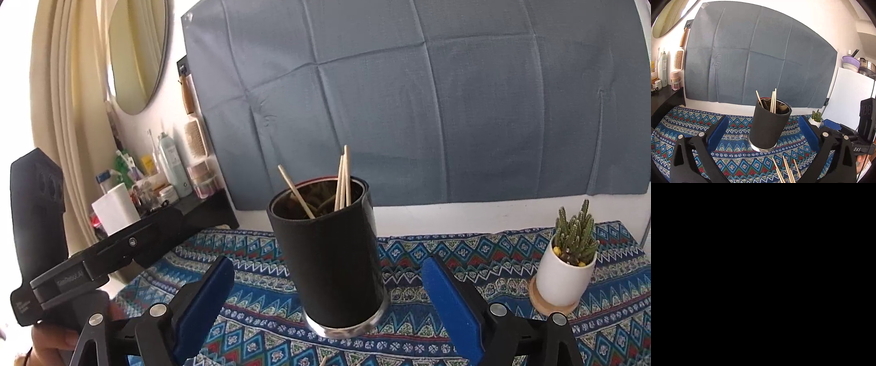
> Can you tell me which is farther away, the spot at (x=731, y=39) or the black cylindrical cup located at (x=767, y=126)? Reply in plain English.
Of the spot at (x=731, y=39) and the black cylindrical cup located at (x=767, y=126), the one farther from the camera is the spot at (x=731, y=39).
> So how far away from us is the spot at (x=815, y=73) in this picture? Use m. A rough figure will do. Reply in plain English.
From the viewpoint of this photo, the spot at (x=815, y=73) is 0.56 meters away.
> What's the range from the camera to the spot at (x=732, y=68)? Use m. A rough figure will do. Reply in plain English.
The camera is separated from the spot at (x=732, y=68) by 0.41 meters.
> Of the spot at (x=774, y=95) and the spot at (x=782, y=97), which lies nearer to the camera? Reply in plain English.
Between the spot at (x=774, y=95) and the spot at (x=782, y=97), the one that comes first in depth is the spot at (x=774, y=95).
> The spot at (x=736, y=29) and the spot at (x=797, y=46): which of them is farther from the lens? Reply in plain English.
Of the spot at (x=736, y=29) and the spot at (x=797, y=46), the more remote from the camera is the spot at (x=797, y=46).
